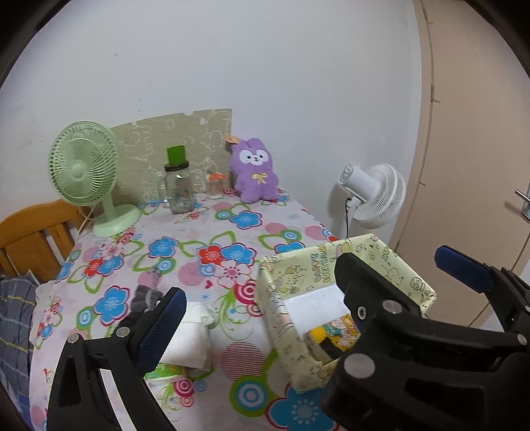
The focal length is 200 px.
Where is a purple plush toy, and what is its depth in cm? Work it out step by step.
Location: (251, 162)
Edges: (235, 175), (272, 166)
Size in pixels = √((272 - 235)² + (175 - 166)²) = 38 px
True size ≈ 11.7 cm
Depth = focal length · true size / size in pixels = 200 · 11.7 / 38 = 61.6 cm
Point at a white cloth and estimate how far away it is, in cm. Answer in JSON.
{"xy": [188, 347], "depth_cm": 19.5}
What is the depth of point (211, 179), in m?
0.569
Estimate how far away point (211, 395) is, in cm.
18.0
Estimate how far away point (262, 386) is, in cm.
19.6
